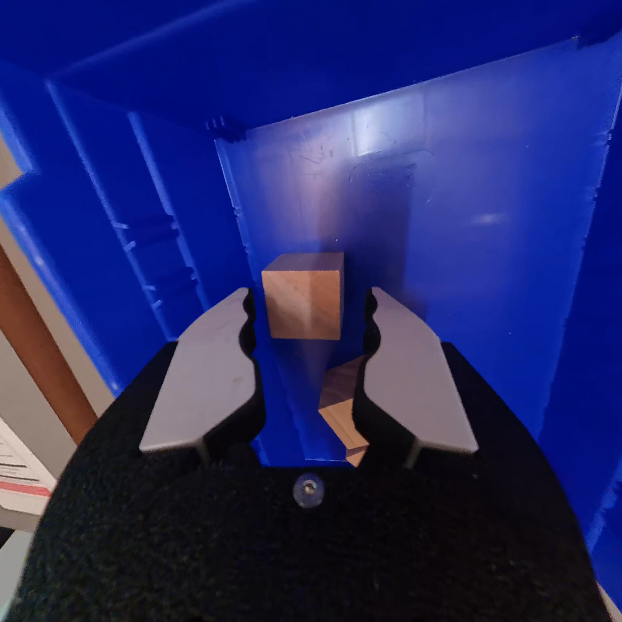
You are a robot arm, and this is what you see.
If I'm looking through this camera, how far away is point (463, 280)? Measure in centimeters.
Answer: Looks like 15 centimeters.
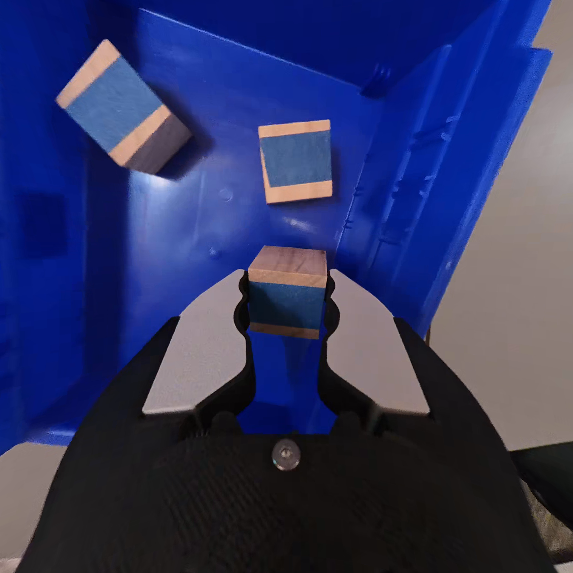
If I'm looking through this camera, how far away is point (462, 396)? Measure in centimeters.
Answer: Looks like 7 centimeters.
